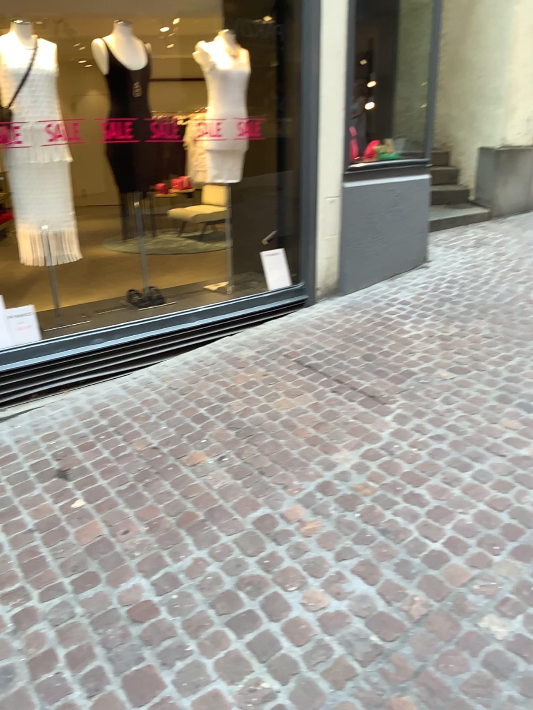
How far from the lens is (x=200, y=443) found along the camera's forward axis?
2873 millimetres

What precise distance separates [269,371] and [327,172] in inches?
66.4

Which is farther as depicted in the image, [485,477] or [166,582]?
[485,477]

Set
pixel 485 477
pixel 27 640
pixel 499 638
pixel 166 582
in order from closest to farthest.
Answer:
pixel 499 638, pixel 27 640, pixel 166 582, pixel 485 477

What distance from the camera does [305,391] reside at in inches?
129

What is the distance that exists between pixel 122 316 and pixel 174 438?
129cm

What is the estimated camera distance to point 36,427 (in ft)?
10.2

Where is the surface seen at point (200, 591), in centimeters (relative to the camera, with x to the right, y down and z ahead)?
(-23, 84, 202)

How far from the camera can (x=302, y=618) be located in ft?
6.20

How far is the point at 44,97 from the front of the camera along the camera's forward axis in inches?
126

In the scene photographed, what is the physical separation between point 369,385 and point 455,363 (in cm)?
58

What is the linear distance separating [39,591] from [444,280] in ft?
12.4

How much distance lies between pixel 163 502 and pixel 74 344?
1439mm

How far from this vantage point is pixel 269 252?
14.9 ft

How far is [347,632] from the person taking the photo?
1833 mm

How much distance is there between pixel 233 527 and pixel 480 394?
1553 mm

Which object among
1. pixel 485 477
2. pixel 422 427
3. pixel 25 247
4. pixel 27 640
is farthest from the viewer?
pixel 25 247

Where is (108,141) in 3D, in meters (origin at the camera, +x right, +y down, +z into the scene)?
(-0.94, -1.23, 3.51)

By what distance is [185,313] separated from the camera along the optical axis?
407 centimetres

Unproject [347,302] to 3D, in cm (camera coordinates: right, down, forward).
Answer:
(62, -34, 449)

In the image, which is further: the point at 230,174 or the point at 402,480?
the point at 230,174

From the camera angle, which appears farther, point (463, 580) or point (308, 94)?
point (308, 94)

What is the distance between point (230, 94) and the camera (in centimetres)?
394
